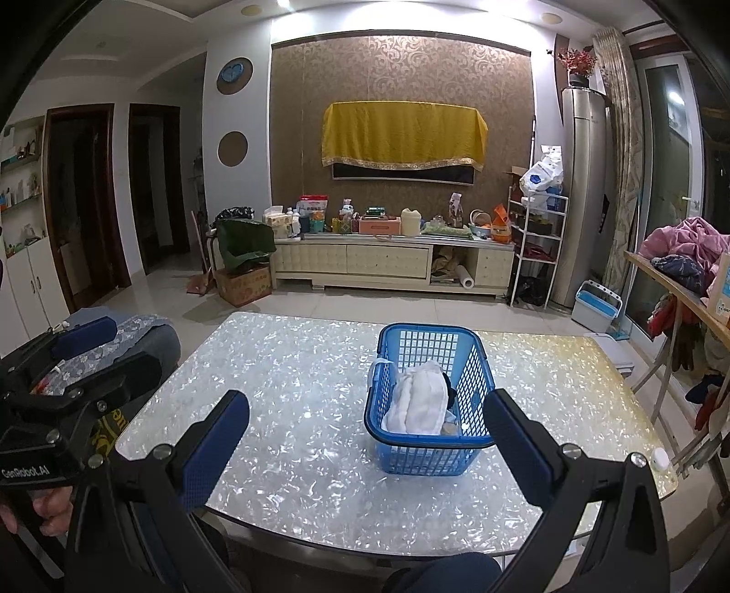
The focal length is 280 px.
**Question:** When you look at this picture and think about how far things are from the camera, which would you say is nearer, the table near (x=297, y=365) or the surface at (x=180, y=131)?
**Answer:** table near (x=297, y=365)

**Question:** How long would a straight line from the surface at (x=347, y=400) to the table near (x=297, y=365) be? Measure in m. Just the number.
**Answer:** 0.162

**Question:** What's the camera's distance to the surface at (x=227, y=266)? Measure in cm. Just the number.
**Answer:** 154.7

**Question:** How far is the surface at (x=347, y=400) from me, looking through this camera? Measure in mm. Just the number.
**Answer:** 526

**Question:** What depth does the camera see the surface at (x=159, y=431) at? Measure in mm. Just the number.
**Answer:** 404

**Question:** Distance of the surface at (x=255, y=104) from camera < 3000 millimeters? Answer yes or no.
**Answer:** yes

